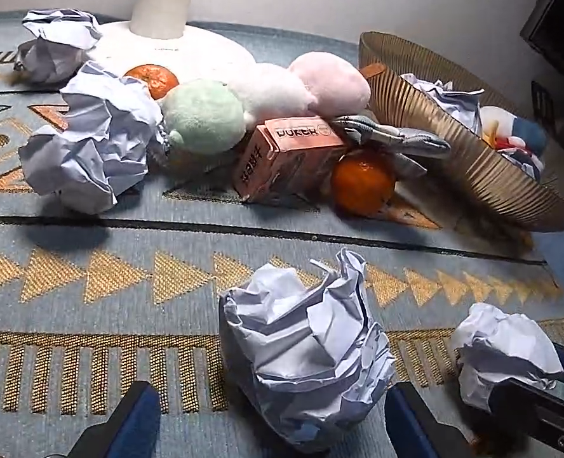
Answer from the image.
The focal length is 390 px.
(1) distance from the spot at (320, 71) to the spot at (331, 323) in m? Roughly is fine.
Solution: 0.15 meters
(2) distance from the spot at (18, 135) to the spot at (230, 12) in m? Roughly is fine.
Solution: 0.28 meters
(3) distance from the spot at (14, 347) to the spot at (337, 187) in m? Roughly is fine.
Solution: 0.18 meters
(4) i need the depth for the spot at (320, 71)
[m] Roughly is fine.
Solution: 0.21 meters
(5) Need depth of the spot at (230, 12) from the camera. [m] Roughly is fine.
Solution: 0.38 meters
